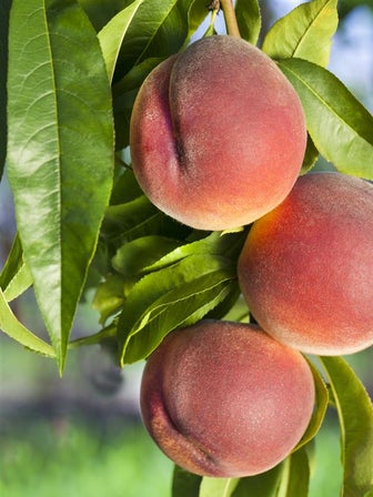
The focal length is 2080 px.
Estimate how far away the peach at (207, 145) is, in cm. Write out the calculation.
Opposite edges: (218, 35), (218, 231)
Actual span ≈ 7.2 cm
Span in the image = 231 − 35 = 196 px
Distance = focal length × actual span ÷ span in the image = 2080 × 7.2 ÷ 196 = 76.4 cm
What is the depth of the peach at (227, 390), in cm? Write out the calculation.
Opposite edges: (139, 399), (315, 399)
Actual span ≈ 6.9 cm
Span in the image = 315 − 139 = 176 px
Distance = focal length × actual span ÷ span in the image = 2080 × 6.9 ÷ 176 = 81.5 cm
